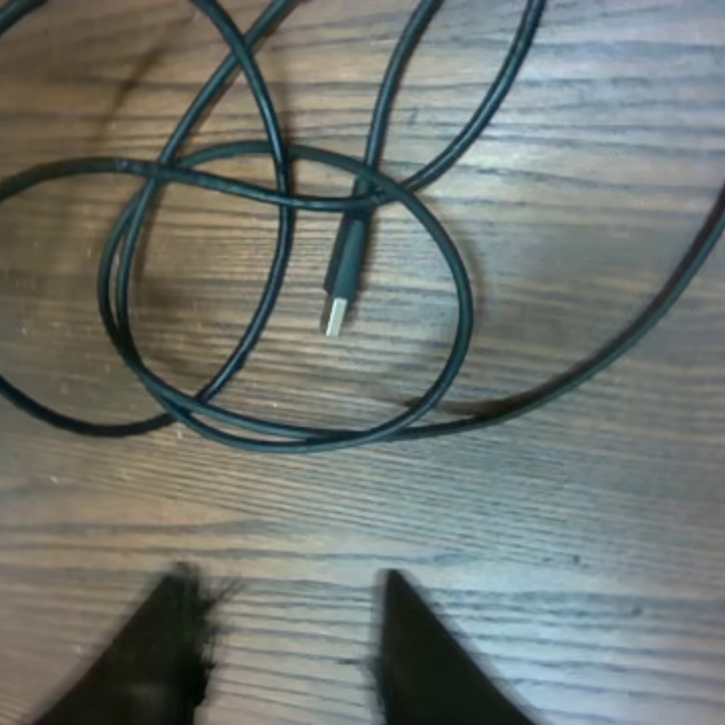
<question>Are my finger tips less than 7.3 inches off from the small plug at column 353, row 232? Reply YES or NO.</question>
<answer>YES</answer>
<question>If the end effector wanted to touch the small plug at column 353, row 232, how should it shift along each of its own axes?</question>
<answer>right: 0.6 inches, up: 0.9 inches, forward: 4.9 inches</answer>
